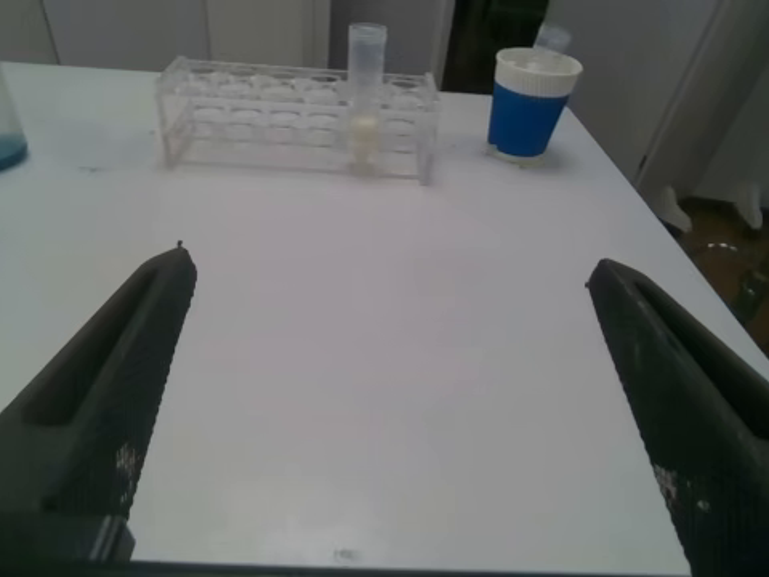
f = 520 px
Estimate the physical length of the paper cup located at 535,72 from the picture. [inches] 4.0 in end to end.
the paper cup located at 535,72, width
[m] Maybe 0.062 m.
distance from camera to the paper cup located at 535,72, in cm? Somewhere near 45.2 cm.
